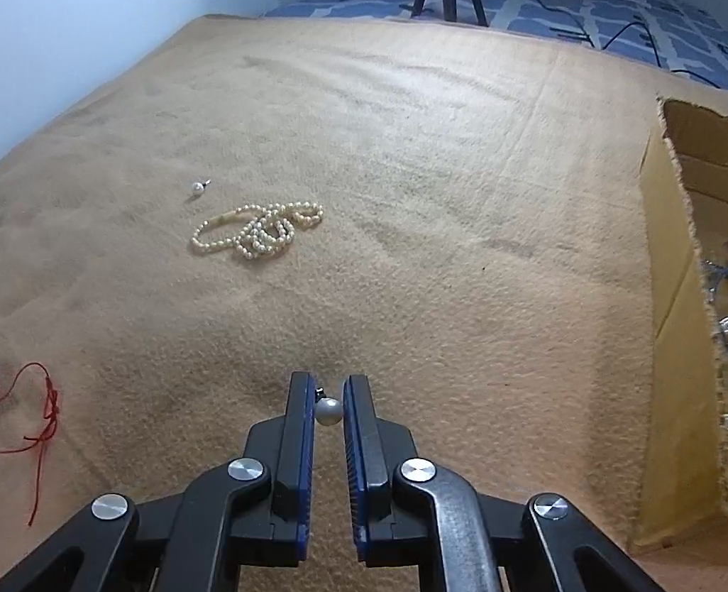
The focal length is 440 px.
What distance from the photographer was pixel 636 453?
15.0 cm

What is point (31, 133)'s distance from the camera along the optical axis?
429 mm

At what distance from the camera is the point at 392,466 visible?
0.282ft

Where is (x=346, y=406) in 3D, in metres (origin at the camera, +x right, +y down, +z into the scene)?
(-0.004, 0.028, 0.110)

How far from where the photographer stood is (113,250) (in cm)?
25.7

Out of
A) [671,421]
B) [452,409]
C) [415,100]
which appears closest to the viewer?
[671,421]

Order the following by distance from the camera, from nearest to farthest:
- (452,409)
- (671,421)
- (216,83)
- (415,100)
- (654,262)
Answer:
(671,421) < (452,409) < (654,262) < (415,100) < (216,83)

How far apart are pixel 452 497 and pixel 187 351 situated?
163 millimetres

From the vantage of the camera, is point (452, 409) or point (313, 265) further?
point (313, 265)

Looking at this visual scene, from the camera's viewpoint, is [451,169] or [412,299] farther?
[451,169]

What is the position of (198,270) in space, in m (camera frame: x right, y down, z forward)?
(-0.094, -0.014, 0.237)

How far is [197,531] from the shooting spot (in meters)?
0.06

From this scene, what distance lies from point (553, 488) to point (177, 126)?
1.320 ft

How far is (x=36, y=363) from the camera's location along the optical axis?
20.2 centimetres

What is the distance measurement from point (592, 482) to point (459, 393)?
0.07 metres

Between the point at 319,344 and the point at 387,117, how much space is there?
0.709ft

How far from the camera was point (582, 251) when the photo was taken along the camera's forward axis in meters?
0.22

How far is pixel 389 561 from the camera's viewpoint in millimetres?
72

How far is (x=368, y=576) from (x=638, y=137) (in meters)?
0.36

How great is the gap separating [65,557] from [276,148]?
0.31 metres

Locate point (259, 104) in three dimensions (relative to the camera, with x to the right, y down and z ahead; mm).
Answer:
(-95, -178, 371)

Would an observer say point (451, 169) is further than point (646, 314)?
Yes

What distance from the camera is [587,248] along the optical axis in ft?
0.73
